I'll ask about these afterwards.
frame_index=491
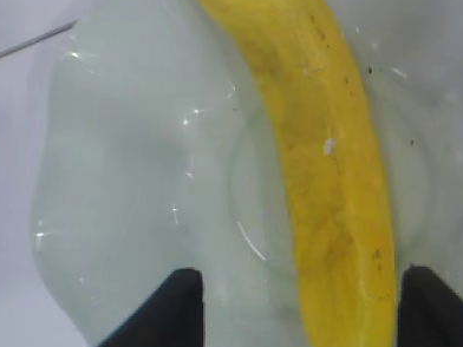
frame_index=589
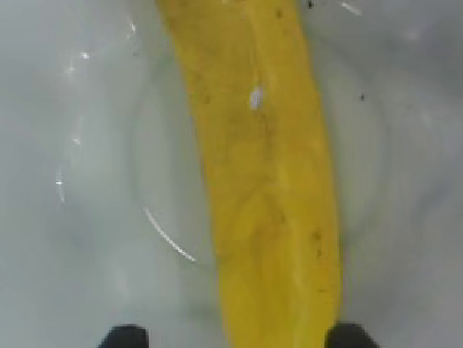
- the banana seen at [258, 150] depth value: 21.0 cm
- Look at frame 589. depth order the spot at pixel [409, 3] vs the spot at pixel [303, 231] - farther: the spot at pixel [409, 3]
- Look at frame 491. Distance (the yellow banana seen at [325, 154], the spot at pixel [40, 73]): 14.4 cm
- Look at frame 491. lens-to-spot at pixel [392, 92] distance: 25.1 cm
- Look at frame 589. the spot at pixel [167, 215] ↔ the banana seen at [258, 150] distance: 5.3 cm
